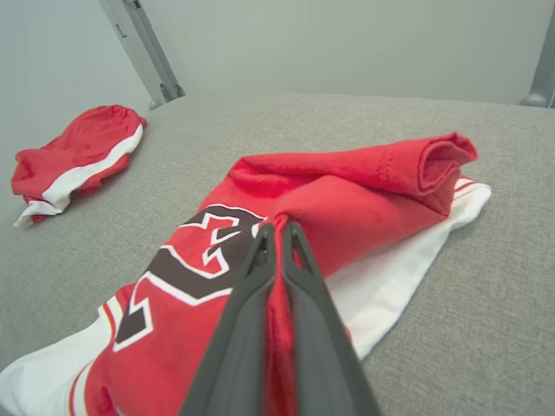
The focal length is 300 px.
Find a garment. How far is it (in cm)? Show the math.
Pixel: (61, 169)
Edge pixels: (19, 194), (144, 118)
Apparent size = sqrt((144 - 19)**2 + (194 - 118)**2) = 146 px
True size ~ 19.0 cm
Depth = focal length * true size / apparent size = 300 * 19.0 / 146 = 39.0 cm
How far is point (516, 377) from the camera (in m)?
0.135
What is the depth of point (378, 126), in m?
0.309
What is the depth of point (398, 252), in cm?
18.6
